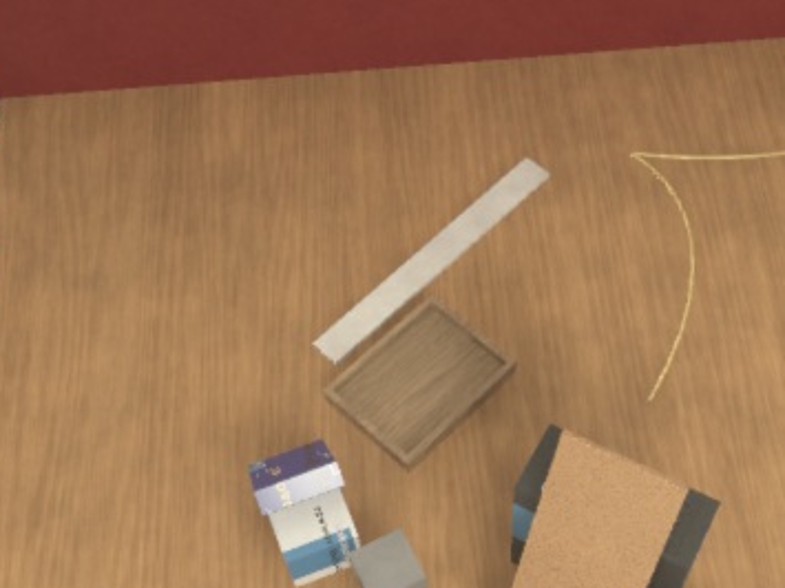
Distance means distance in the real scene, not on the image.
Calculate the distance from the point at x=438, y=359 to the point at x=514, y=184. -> 17.6 cm.
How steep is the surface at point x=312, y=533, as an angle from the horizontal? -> 0°.
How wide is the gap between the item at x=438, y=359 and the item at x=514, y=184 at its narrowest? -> 1.5 cm.
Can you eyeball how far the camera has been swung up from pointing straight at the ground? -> 34°.
